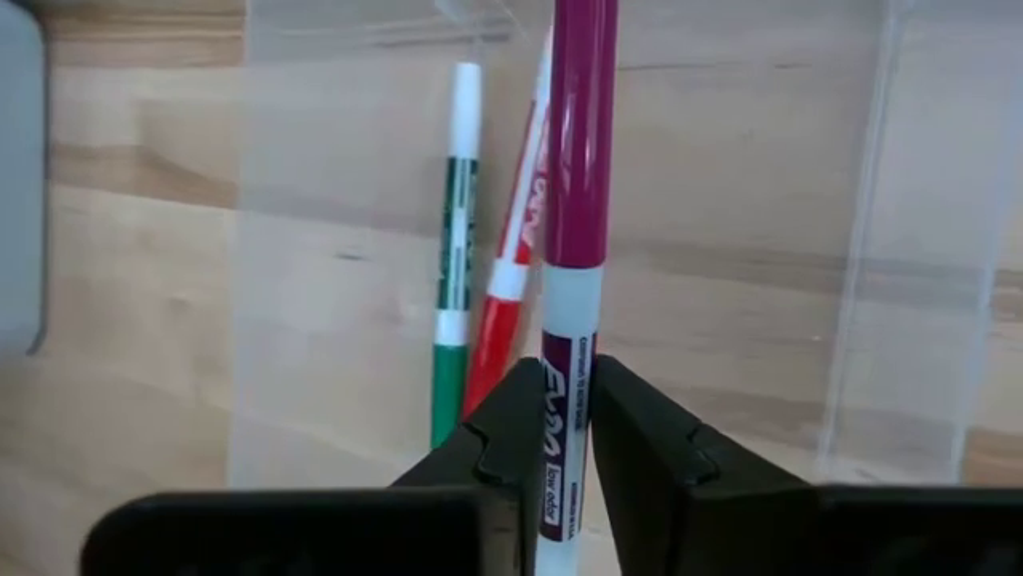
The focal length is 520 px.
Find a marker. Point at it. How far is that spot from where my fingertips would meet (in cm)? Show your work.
Where the fingertips would meet: at (571, 376), depth ≈ 10.9 cm
Marker: at (577, 37), depth ≈ 8.4 cm
Forward = object depth − fingertip depth = 8.4 − 10.9 = -2.5 cm
Right of the fingertips ≈ -0.1 cm
Down from the fingertips ≈ -5.9 cm
Straight-line distance = √(forward² + right² + down²) = √((-2.5)² + (-0.1)² + (-5.9)²) = 6.4 cm
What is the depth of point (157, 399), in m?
0.241
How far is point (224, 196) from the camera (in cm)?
21.7
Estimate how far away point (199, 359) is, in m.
0.229
